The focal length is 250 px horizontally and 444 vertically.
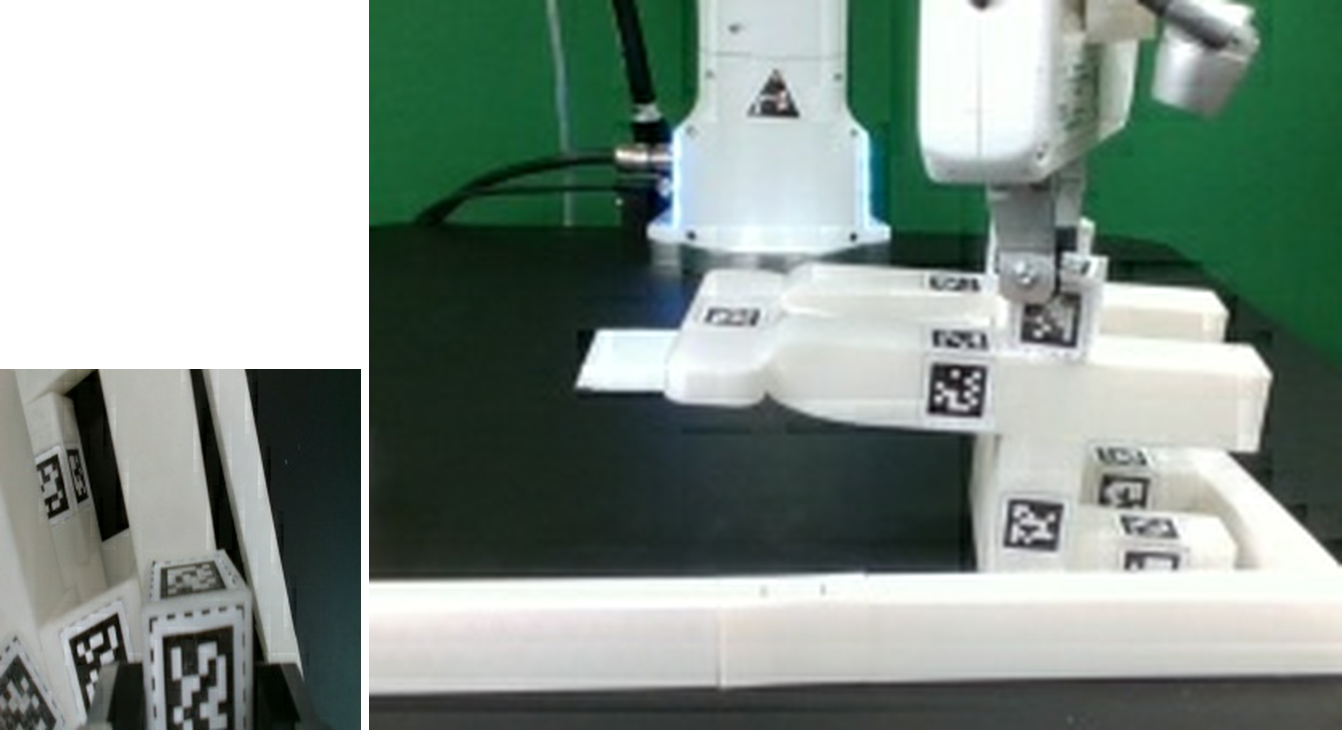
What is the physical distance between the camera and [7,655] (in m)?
0.098

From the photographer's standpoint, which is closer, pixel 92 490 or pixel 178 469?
pixel 178 469

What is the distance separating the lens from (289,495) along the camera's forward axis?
0.674 ft

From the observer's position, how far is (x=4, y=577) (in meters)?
0.102

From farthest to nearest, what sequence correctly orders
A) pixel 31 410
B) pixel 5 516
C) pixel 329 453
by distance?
1. pixel 329 453
2. pixel 31 410
3. pixel 5 516

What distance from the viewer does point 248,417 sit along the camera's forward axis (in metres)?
0.163

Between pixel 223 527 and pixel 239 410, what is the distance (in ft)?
0.212

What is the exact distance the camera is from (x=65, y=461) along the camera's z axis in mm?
169

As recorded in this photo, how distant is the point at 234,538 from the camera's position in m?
0.212

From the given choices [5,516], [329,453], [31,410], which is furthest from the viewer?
[329,453]

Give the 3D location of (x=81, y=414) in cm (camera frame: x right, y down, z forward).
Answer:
(-7.8, -5.7, 19.7)

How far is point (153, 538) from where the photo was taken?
0.345ft

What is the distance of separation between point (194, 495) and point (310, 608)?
15.5 centimetres

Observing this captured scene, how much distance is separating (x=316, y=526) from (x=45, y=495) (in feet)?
0.669

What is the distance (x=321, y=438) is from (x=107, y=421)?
167 millimetres

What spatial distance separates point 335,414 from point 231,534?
9.5 cm

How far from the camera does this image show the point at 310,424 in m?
0.199

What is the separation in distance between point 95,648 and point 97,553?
0.277 feet

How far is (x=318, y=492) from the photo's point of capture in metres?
0.205

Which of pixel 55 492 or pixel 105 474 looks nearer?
pixel 55 492

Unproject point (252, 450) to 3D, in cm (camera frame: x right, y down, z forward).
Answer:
(4.5, -3.5, 16.5)

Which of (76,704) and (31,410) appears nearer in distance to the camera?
(76,704)

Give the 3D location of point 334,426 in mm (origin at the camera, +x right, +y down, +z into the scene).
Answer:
(118, -53, 199)
